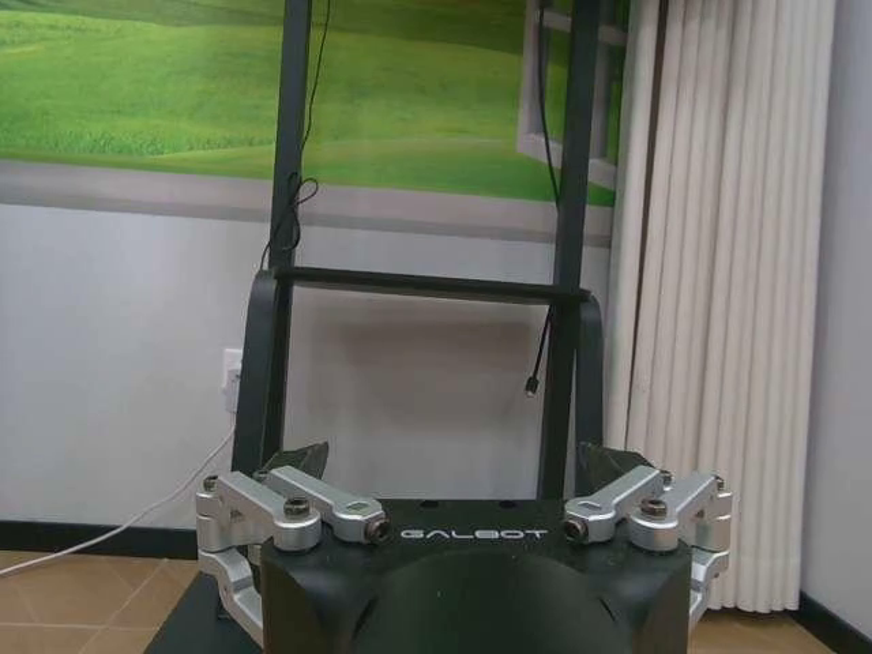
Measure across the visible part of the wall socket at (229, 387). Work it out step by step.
True span ≈ 12.6 cm
Edge pixels: (228, 411), (233, 349)
Span in the image = √((233 - 228)² + (411 - 349)²) = 62 px
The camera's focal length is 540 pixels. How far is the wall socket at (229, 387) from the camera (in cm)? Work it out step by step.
Distance from the camera = focal length · true span / span in the image = 540 · 12.6 / 62 = 109.7 cm
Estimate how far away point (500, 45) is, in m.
1.071
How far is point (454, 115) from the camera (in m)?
1.072
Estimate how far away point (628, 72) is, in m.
1.015
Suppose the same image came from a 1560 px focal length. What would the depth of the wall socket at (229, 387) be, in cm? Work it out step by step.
Distance from the camera = focal length · true span / span in the image = 1560 · 12.6 / 62 = 317.0 cm
